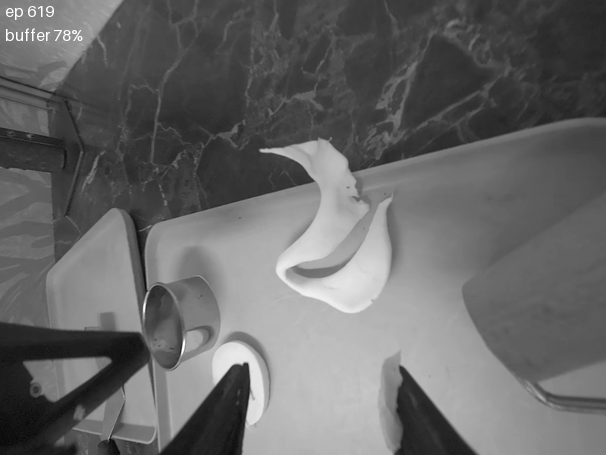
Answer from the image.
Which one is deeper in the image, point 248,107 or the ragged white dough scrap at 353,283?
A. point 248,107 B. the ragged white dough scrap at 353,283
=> A.
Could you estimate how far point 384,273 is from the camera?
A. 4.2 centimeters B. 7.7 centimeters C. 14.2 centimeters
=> C.
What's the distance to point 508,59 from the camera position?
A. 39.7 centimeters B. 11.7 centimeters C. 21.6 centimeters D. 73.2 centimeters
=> B.
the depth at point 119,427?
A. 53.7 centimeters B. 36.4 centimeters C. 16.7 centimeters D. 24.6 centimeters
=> B.
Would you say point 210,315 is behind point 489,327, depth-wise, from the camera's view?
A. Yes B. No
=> A.
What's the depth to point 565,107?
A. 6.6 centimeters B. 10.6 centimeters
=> B.
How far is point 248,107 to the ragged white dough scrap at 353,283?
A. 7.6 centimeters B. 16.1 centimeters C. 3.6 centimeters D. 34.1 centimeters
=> B.
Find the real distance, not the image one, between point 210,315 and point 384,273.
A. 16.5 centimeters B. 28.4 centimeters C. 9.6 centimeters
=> A.
